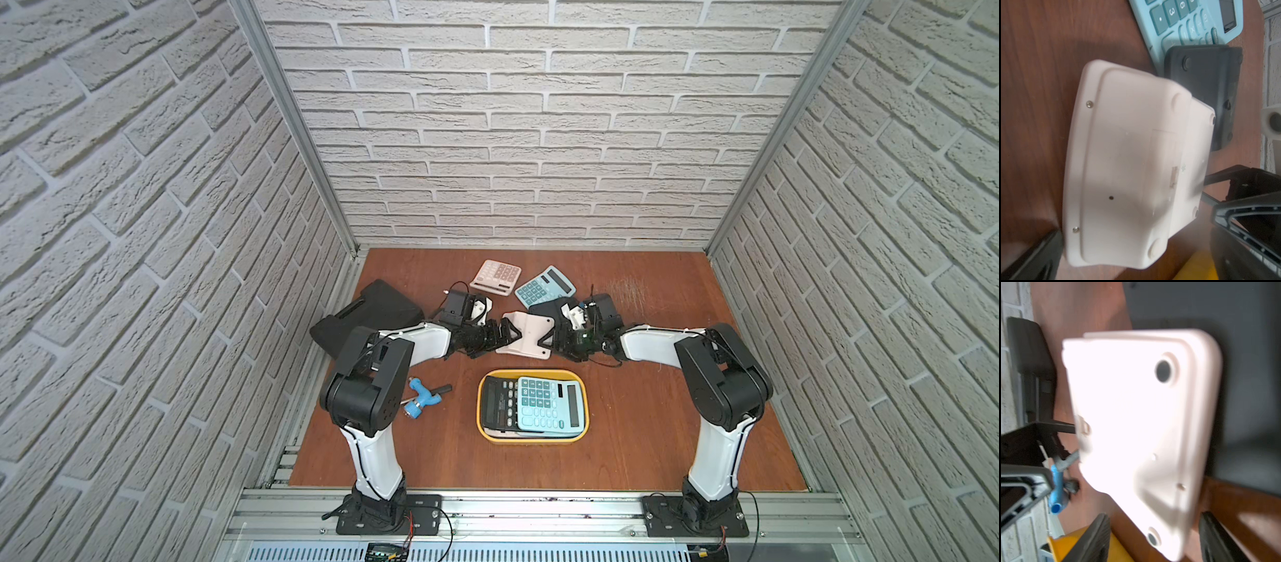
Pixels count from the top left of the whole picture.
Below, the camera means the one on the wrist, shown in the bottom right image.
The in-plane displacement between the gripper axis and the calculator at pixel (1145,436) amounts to 6mm to the left and 43mm up.
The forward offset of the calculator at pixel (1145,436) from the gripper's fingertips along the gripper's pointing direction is 18mm.
